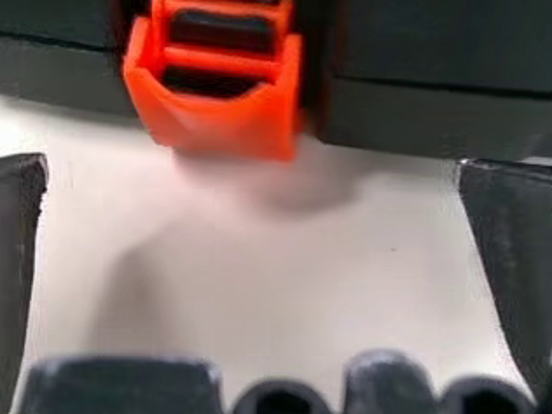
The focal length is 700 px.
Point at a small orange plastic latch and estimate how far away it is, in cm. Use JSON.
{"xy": [252, 124], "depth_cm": 10.8}
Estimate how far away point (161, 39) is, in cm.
10.8
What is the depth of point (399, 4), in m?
0.095
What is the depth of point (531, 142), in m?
0.115
